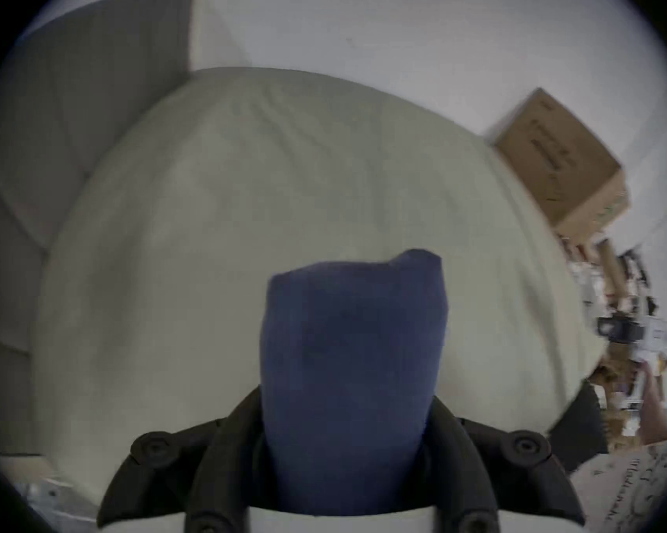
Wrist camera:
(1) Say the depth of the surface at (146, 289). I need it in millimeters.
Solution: 190 mm.
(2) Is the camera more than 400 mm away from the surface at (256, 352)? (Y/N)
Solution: N.
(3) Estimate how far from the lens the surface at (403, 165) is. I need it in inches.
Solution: 16.5 in.
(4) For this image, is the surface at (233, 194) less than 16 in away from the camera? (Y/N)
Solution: Y.
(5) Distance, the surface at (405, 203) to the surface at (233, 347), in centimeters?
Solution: 32.9 cm.
